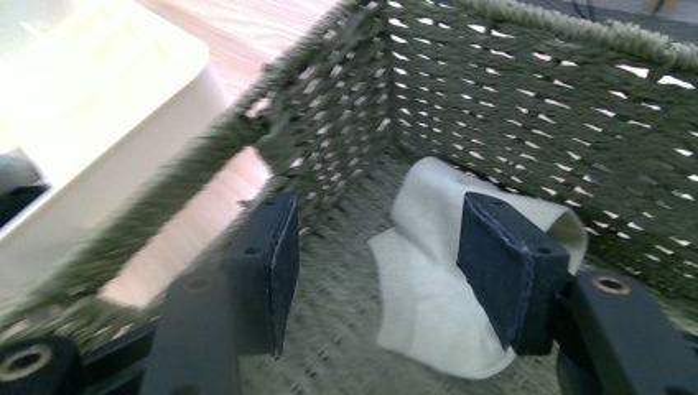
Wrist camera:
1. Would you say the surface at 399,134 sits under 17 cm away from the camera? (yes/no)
No.
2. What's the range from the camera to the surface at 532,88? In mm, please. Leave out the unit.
145
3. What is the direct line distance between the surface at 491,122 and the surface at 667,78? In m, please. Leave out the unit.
0.071
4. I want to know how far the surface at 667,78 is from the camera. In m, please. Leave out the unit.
0.110
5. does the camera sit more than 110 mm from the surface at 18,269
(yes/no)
Yes.
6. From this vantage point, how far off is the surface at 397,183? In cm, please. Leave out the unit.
23.1
